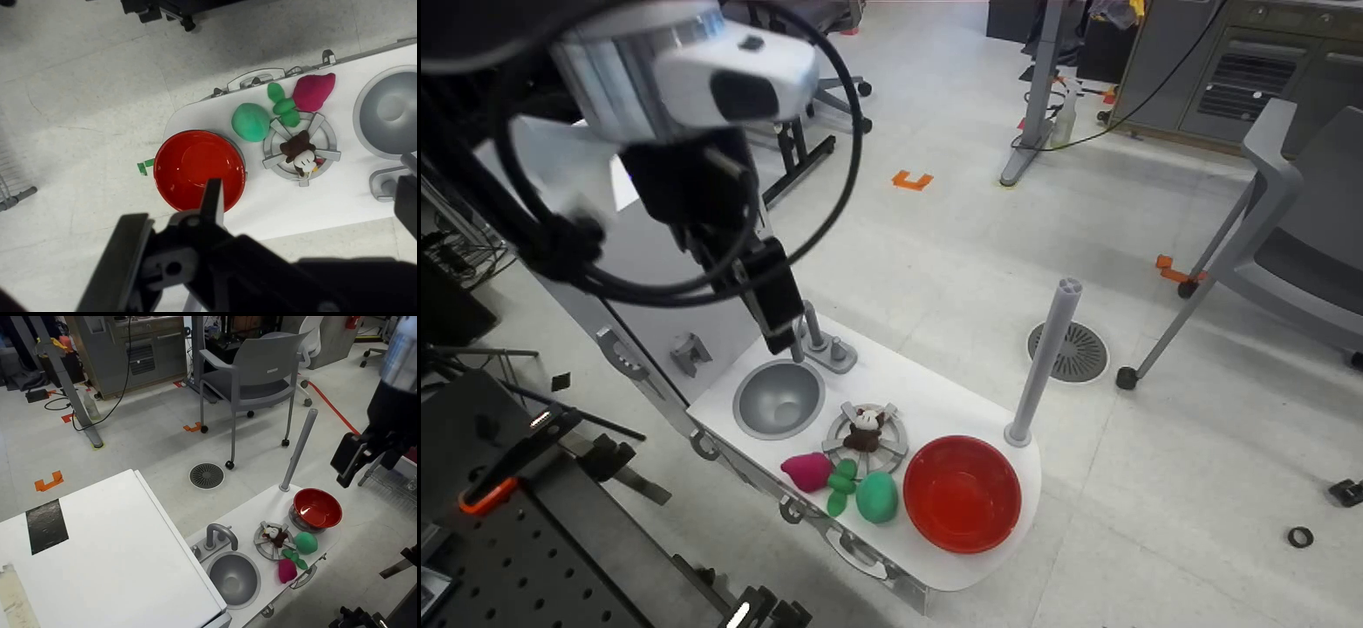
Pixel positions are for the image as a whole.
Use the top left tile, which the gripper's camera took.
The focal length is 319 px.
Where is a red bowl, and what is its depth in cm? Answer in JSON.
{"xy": [193, 165], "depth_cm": 59.9}
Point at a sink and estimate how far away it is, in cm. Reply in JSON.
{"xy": [403, 113], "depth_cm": 56.7}
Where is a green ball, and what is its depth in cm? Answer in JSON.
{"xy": [251, 122], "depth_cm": 52.9}
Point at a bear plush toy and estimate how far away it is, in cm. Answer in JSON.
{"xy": [297, 144], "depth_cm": 55.7}
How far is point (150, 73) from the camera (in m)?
1.06
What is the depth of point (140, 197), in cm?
119.3
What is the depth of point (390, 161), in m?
0.58
